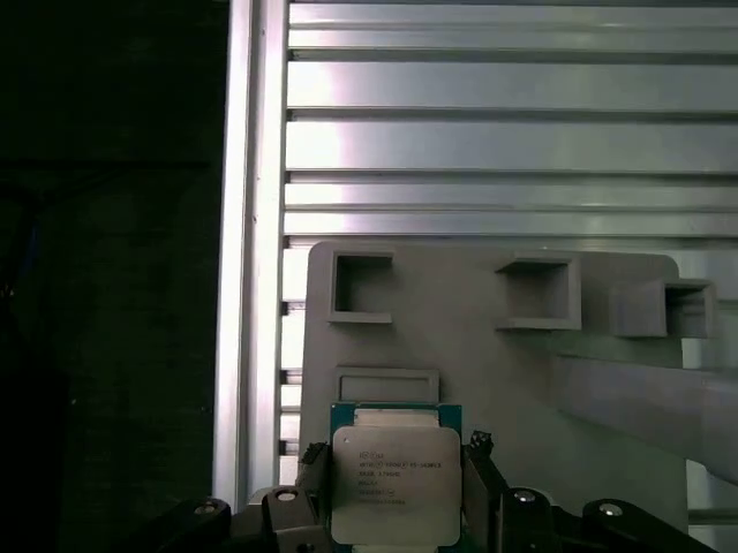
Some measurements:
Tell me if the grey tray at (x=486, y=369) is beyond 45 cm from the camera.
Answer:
no
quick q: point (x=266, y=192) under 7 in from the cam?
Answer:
no
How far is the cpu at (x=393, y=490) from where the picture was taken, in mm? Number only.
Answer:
149
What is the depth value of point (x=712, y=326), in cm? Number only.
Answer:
22.4
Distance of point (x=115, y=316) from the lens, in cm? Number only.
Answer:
110.0
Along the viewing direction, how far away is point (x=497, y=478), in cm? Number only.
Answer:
12.8
